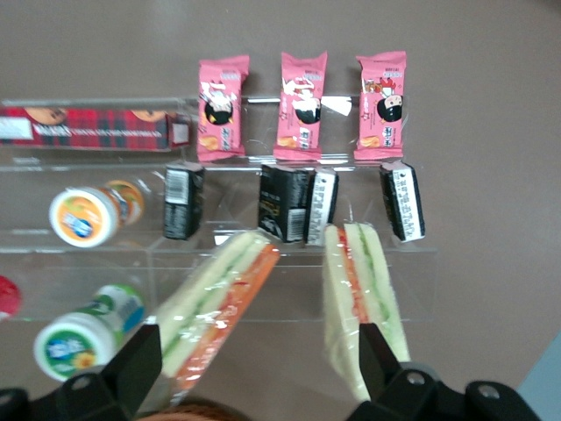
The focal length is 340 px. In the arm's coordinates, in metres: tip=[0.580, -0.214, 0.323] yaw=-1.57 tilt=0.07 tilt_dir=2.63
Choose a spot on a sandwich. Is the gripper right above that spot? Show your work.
Sandwich: at (361, 303)
Where the gripper would land: (281, 229)
Offset right in the picture ≈ 0.068 m
Offset up in the picture ≈ -0.047 m
Picture right, in the arm's axes = (cos(yaw), sin(yaw)) = (cos(-1.57), sin(-1.57)) = (0.001, -1.000)
Picture up, in the arm's axes = (-sin(yaw), cos(yaw)) = (1.000, 0.001)
Move = offset right × picture right + offset up × picture up = 0.068 × (0.001, -1.000) + (-0.047) × (1.000, 0.001) = (-0.047, -0.068) m
Target = tip + move = (0.580, -0.214) + (-0.047, -0.068) = (0.533, -0.282) m
Length of the move = √((-0.047)² + (-0.068)²) = 0.083 m
Lined up (within 0.02 m)? 0.083 ≥ 0.02, so no
